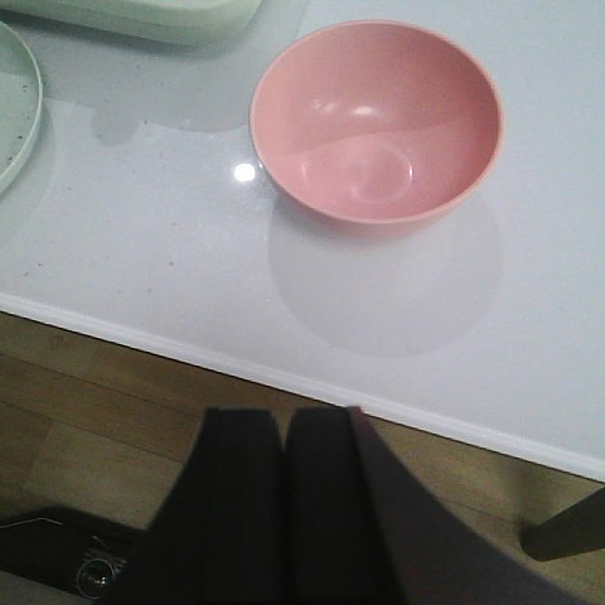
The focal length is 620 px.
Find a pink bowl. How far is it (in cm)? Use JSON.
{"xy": [374, 116], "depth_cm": 38.7}
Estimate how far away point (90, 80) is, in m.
0.424
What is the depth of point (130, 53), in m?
0.432
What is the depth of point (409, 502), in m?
0.080
